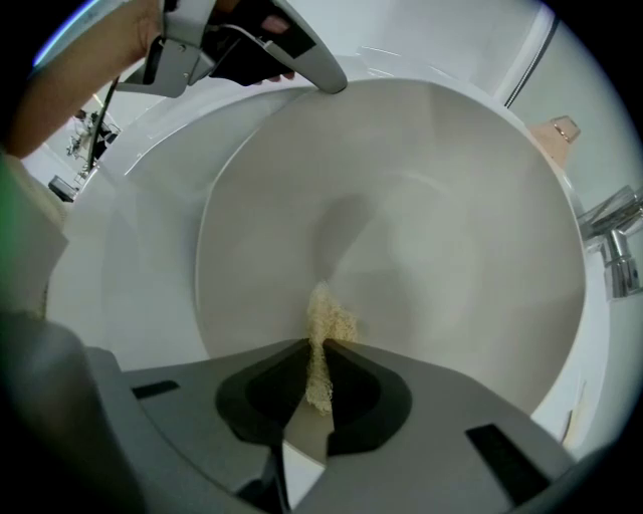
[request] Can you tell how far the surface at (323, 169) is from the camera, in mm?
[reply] approx. 150 mm
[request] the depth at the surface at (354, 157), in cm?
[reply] approx. 14.8 cm
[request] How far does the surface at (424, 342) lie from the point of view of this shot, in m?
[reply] approx. 0.114 m
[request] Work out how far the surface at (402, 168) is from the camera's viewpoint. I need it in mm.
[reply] approx. 145 mm
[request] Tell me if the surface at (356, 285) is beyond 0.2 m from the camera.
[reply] no
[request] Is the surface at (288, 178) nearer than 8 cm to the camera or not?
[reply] no
